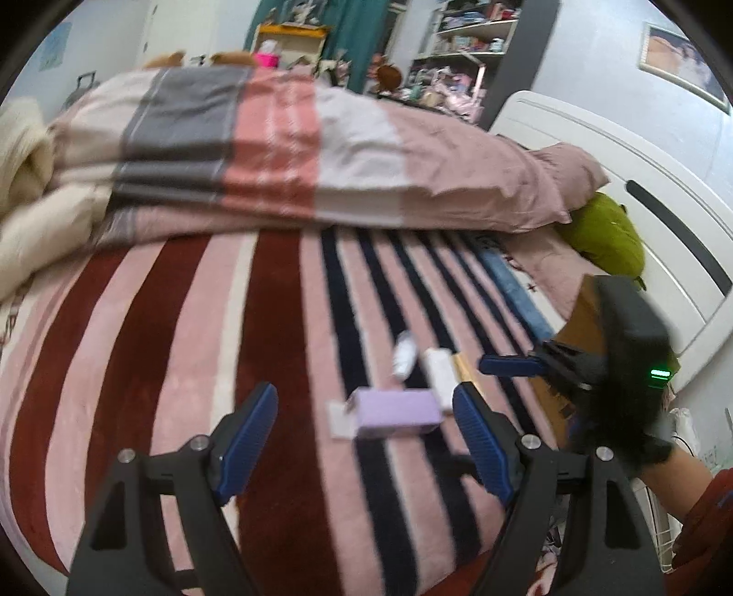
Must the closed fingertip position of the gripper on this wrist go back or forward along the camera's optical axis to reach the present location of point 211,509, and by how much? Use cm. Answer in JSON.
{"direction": "back", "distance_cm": 8.2}

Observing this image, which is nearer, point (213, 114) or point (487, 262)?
point (213, 114)

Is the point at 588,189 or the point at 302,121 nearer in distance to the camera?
the point at 302,121

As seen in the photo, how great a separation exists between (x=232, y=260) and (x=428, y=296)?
0.30 m

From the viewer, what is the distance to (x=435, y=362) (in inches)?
12.51

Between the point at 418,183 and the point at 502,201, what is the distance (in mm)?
213

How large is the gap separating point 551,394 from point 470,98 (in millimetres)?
1746

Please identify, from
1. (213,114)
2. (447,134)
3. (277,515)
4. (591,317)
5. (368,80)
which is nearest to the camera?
(277,515)

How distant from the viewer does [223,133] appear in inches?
13.43

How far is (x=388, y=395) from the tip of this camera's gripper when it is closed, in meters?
0.13

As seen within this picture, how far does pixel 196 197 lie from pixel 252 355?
0.27 metres

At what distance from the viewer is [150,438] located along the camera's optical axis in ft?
0.56

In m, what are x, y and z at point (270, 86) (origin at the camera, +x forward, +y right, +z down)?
(0.401, -0.186, -0.442)

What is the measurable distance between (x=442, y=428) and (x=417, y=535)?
0.12 metres

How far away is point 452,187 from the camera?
1.617 ft

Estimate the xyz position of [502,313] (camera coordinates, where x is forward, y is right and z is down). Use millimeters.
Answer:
(455, 243, 6)

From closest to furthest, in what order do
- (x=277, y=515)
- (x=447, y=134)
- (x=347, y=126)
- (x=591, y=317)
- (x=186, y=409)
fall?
(x=277, y=515)
(x=186, y=409)
(x=591, y=317)
(x=347, y=126)
(x=447, y=134)

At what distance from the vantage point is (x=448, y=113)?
1.24 metres

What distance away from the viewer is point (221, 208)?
0.38 metres

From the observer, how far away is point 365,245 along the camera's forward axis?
49.2cm

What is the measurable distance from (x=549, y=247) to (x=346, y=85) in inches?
94.54

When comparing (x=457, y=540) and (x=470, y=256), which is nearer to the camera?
(x=457, y=540)

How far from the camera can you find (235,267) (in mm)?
353

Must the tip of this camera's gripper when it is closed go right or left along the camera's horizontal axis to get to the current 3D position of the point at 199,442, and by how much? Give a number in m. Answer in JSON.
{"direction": "left", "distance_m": 0.052}

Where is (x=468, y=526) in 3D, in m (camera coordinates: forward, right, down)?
(0.193, 0.097, 0.202)

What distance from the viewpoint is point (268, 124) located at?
387 mm

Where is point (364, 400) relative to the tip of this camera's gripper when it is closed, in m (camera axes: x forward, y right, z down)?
(0.109, 0.000, 0.045)
